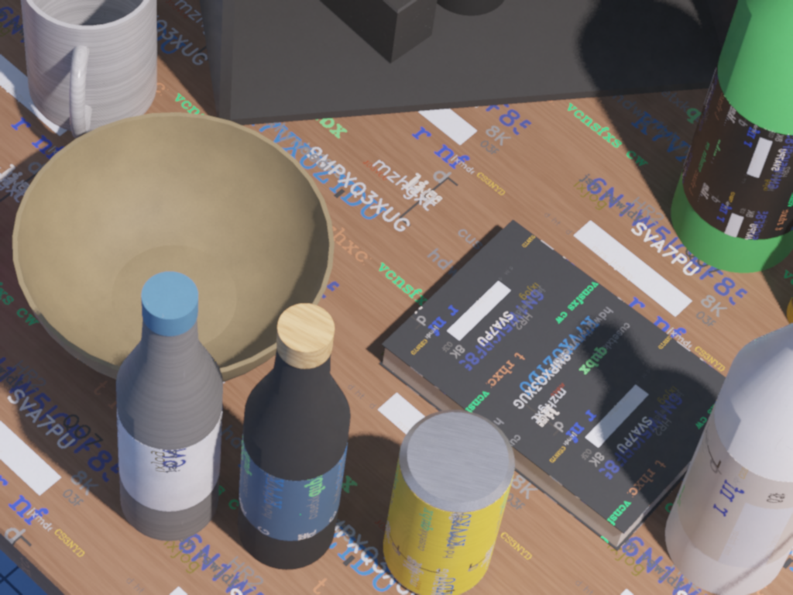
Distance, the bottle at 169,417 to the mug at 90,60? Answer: 1.0 ft
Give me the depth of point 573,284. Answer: 4.8 ft
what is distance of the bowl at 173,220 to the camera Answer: 4.9 ft
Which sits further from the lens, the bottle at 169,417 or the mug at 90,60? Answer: The mug
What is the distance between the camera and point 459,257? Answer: 4.9 ft
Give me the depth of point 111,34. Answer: 4.7 ft
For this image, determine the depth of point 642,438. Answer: 4.6 ft
